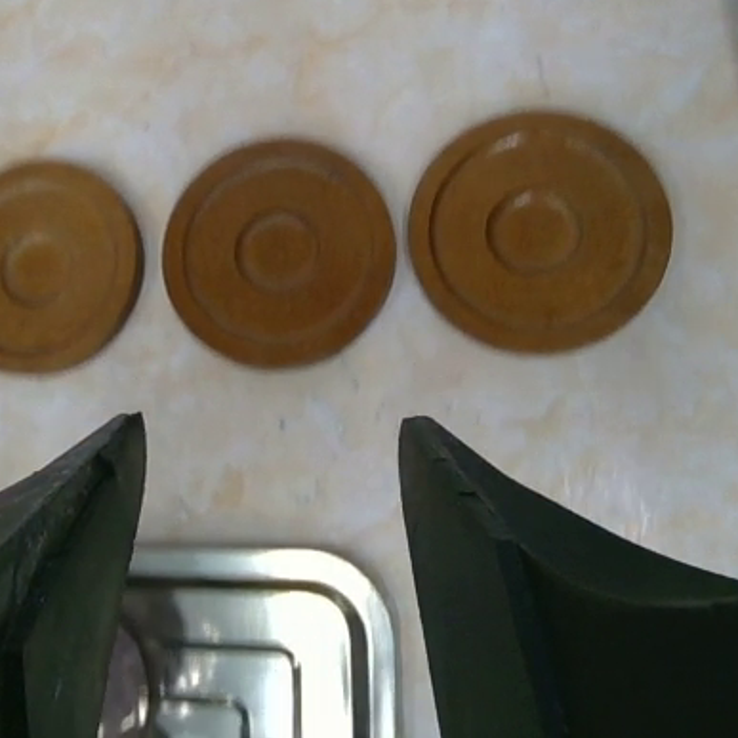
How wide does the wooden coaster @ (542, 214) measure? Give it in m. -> Approximately 0.108 metres.
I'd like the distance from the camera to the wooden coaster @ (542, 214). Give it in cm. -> Approximately 32.4 centimetres.
